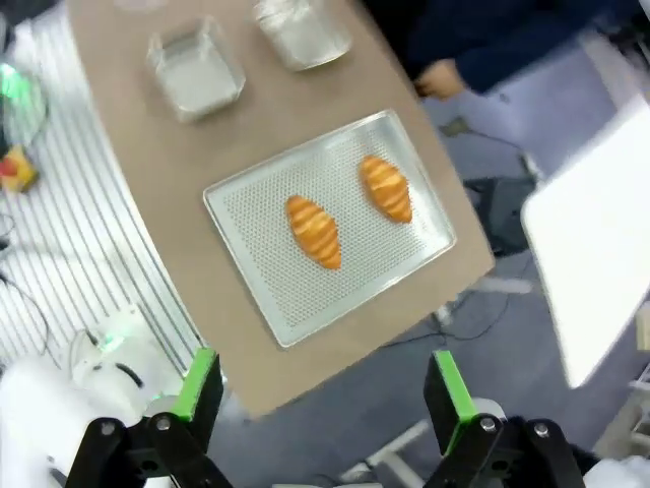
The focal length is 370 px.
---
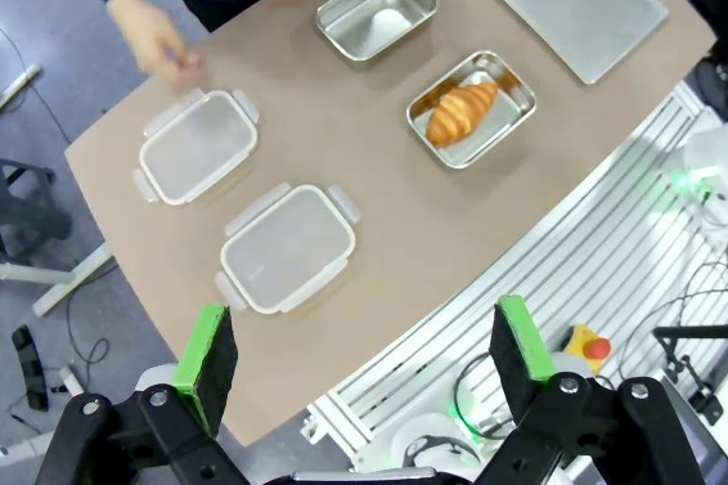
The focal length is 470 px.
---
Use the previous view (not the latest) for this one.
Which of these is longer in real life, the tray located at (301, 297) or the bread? The tray
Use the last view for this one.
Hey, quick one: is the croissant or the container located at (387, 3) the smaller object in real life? The croissant
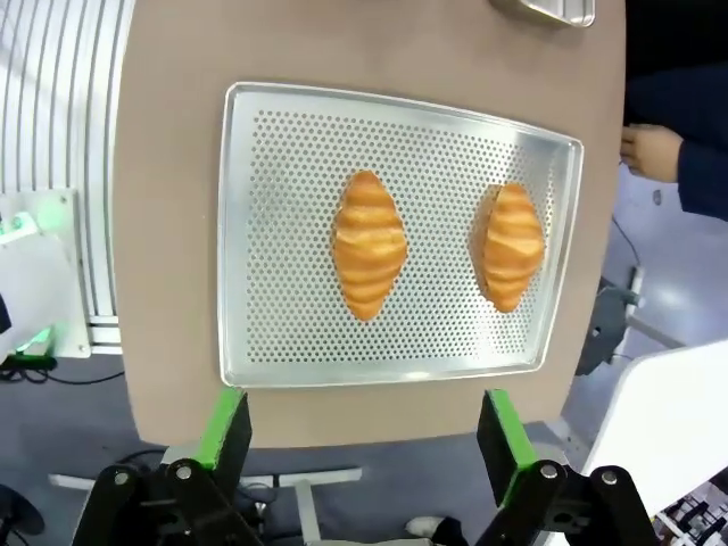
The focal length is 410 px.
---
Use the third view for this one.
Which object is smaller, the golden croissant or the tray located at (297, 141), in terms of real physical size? The golden croissant
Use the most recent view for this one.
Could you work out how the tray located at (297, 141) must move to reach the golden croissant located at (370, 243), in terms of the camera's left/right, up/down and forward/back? Right by 6.9cm / down by 9.9cm / back by 0.2cm
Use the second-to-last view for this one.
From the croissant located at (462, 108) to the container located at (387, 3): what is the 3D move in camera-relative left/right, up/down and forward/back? Left by 10.5cm / up by 20.7cm / forward by 10.3cm
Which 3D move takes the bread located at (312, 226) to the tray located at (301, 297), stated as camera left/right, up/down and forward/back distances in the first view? Left by 2.1cm / down by 12.2cm / forward by 3.7cm
